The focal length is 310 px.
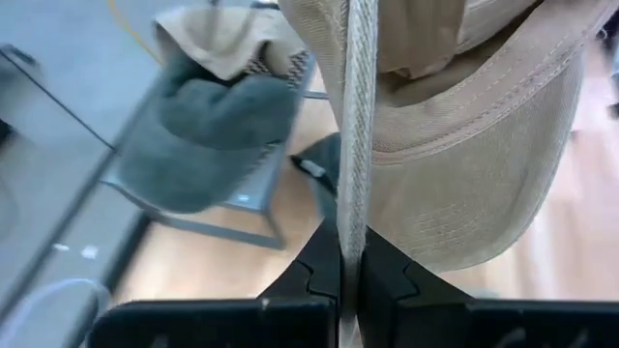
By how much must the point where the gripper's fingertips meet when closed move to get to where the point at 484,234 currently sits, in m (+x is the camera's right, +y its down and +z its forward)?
(0.076, 0.010, 0.046)

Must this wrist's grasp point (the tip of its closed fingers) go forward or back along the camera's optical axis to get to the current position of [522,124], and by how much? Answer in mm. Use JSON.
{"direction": "forward", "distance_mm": 26}

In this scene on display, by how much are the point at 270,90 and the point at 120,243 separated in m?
0.344

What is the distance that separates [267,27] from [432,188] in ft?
1.027

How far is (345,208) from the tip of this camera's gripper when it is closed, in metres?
0.030

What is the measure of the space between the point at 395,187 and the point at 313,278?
9.2cm

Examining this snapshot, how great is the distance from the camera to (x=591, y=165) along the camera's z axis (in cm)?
46.2

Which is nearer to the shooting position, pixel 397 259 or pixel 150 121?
pixel 397 259

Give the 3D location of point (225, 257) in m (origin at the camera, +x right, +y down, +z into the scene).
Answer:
(-0.128, 0.120, 0.465)

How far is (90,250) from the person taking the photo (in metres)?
1.424

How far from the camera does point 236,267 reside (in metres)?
0.455

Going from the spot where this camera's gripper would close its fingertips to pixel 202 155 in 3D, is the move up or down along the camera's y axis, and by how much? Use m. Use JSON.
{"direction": "up", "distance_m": 0.042}

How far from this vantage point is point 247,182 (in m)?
0.354

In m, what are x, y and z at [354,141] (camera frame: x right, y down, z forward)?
(0.010, -0.009, 0.077)

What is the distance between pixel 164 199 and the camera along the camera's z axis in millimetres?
317

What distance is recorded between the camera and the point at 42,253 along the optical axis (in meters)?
1.452

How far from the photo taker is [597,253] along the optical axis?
398 mm

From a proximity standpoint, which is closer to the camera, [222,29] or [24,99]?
[222,29]

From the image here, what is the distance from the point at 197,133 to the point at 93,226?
1507 millimetres

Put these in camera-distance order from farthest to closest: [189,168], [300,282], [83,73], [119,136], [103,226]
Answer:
1. [83,73]
2. [119,136]
3. [103,226]
4. [189,168]
5. [300,282]

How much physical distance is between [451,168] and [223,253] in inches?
15.66

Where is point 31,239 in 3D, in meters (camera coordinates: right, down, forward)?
(-1.358, 0.301, 1.499)

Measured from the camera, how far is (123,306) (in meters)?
0.035

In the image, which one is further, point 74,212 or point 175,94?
point 74,212

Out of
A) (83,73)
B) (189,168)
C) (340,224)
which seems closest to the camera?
(340,224)

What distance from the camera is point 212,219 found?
50.2 cm

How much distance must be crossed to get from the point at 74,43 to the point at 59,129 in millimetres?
883
